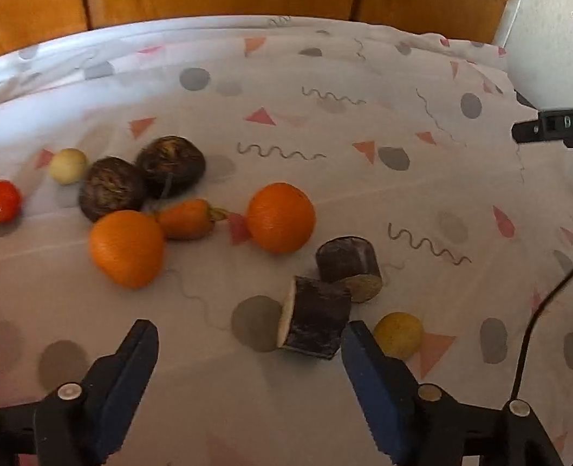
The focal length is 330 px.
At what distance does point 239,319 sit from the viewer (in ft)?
0.53

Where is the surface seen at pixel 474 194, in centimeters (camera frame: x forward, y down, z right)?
(26.2, -3.4, 16.8)

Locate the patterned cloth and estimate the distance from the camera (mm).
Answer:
(306, 119), 285 mm

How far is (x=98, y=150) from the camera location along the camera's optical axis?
220 mm

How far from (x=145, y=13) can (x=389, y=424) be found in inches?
18.55

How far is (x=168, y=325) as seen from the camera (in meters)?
0.15

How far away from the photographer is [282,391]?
0.14m

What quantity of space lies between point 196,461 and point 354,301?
112 millimetres

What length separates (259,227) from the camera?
0.17 meters

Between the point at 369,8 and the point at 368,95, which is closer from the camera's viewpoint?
the point at 368,95

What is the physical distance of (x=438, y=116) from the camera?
0.33 meters

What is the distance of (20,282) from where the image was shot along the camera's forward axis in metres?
0.14

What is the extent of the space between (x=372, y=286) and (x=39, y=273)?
18.5 cm

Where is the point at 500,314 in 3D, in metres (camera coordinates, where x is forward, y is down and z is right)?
(0.188, 0.053, 0.147)

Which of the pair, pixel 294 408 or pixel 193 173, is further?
pixel 193 173

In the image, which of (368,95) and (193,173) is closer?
(193,173)

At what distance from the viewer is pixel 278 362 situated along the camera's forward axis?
0.15m

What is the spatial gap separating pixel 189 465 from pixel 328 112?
0.29 m
